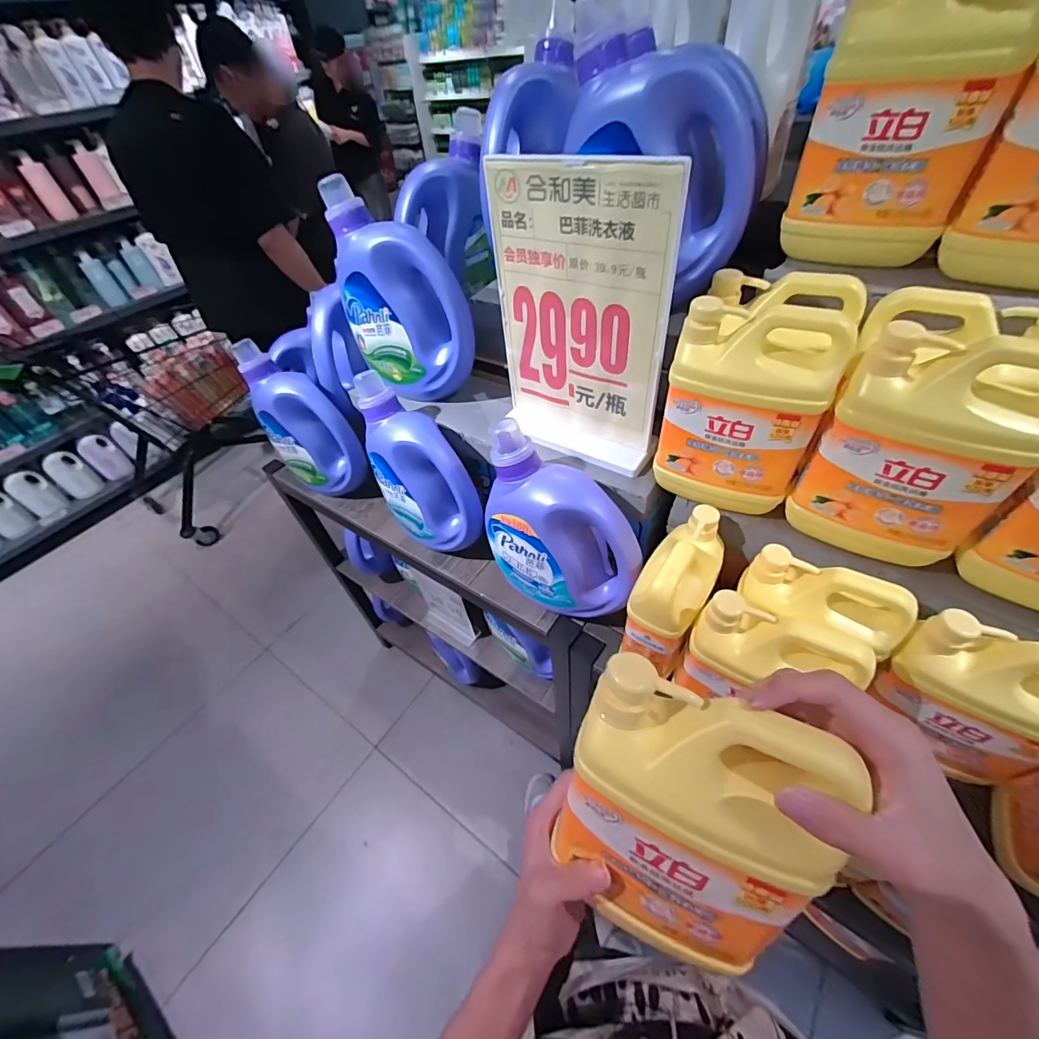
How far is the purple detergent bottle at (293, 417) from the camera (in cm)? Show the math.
Endpoints: (247, 339), (343, 495)
Real span ≈ 34.0 cm
Apparent span = √((343 − 247)² + (495 − 339)²) = 183 px
Focal length ≈ 450 px
Depth = focal length × real span / apparent span = 450 × 34.0 / 183 = 83.6 cm
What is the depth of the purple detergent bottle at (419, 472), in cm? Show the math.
Endpoints: (361, 372), (462, 551)
Real span ≈ 32.2 cm
Apparent span = √((462 − 361)² + (551 − 372)²) = 206 px
Depth = focal length × real span / apparent span = 450 × 32.2 / 206 = 70.3 cm
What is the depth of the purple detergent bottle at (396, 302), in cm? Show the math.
Endpoints: (339, 174), (429, 401)
Real span ≈ 36.3 cm
Apparent span = √((429 − 339)² + (401 − 174)²) = 244 px
Depth = focal length × real span / apparent span = 450 × 36.3 / 244 = 66.9 cm
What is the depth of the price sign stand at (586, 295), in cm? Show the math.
Endpoints: (590, 156), (584, 461)
Real span ≈ 36.9 cm
Apparent span = √((590 − 584)² + (461 − 156)²) = 305 px
Depth = focal length × real span / apparent span = 450 × 36.9 / 305 = 54.4 cm
